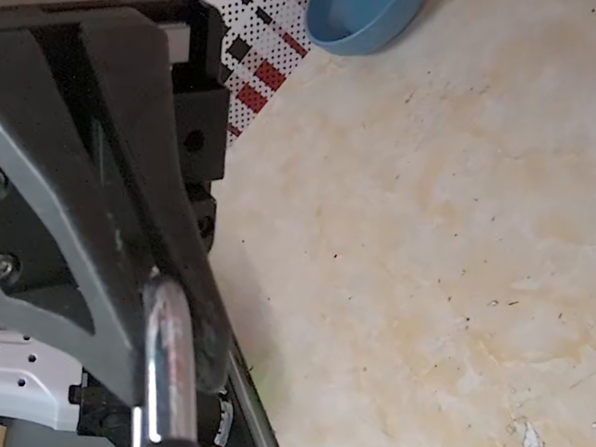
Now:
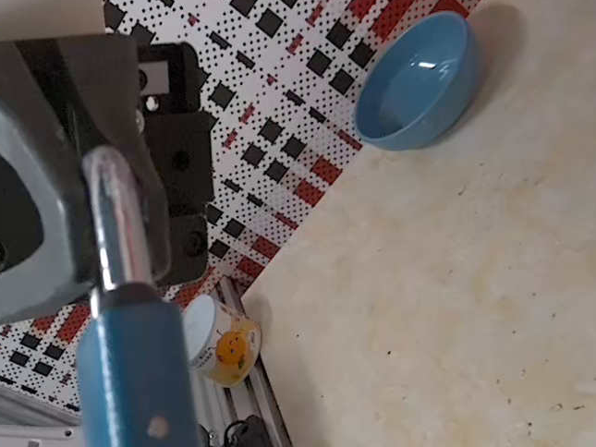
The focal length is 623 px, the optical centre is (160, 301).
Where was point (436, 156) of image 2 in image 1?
[383, 63]
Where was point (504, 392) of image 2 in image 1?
[444, 291]
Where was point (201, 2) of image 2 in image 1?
out of view
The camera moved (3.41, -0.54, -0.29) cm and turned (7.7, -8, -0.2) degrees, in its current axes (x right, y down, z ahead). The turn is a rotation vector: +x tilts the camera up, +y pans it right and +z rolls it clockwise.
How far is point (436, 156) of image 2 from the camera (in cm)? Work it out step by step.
Same point in image 1: (383, 63)
Lens distortion: small, but non-square pixels can throw off triangulation
Depth ≈ 53.5 cm
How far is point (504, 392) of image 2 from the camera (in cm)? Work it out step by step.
Same point in image 1: (444, 291)
Lens distortion: small
With the camera's turn undone = (444, 291) rotated by (-7.7, 8, 0.2) degrees = (560, 379)
Parallax in x = 560 - 504 = 56 px
Pixels from centre = 560 - 160 = 400 px
Depth = (focal length · move right - pixels from centre · move ahead) / parallax = (623 · 3.41 - 400 · (-0.29)) / 56 = (2124.43 - (-116)) / 56 = 2240.43 / 56 = 40.0 cm
